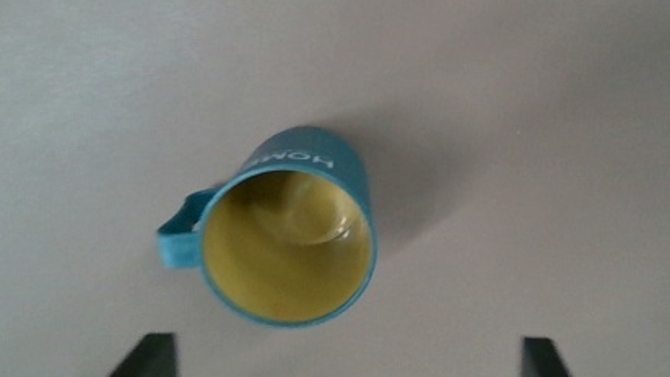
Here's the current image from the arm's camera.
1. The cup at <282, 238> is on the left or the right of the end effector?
Left
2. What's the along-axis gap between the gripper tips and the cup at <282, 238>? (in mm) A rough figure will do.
About 214 mm
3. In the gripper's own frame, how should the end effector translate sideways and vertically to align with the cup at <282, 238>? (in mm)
Left: 56 mm and down: 33 mm
